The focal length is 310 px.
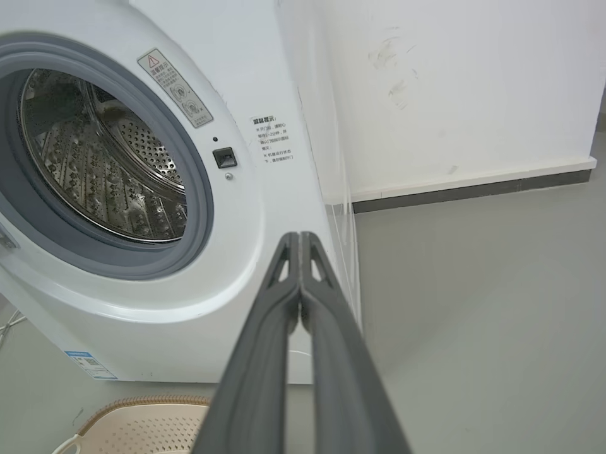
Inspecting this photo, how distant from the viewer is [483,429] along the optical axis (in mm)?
481

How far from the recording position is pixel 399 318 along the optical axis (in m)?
0.685

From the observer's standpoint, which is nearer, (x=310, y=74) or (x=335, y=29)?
(x=310, y=74)

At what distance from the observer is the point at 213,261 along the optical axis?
44.1cm

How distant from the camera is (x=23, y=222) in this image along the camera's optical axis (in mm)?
440

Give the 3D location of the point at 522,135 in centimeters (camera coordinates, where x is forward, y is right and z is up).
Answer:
(83.0, 59.0, 24.8)

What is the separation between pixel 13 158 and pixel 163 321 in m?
0.335

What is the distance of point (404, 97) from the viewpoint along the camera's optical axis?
0.821 m

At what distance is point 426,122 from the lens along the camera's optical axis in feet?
2.785

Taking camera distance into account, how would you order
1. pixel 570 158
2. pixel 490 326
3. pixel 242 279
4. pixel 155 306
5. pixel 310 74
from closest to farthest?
1. pixel 310 74
2. pixel 242 279
3. pixel 155 306
4. pixel 490 326
5. pixel 570 158

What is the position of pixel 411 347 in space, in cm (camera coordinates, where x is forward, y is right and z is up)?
(62.2, 21.5, -24.1)

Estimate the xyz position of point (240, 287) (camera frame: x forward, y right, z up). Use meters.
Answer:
(0.438, -0.090, -0.086)

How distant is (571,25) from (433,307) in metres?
0.711

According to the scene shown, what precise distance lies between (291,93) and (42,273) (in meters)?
0.531

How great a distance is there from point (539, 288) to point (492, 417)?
12.28 inches

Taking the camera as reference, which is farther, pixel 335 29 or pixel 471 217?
pixel 471 217

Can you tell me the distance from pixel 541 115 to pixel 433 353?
676 mm

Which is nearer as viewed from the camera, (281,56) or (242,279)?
(281,56)

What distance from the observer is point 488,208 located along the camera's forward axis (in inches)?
35.36

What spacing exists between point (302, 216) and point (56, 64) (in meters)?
0.298

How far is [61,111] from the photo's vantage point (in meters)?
0.601

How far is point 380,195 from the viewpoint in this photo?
3.246 feet

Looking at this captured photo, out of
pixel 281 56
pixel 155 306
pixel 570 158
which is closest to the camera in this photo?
pixel 281 56
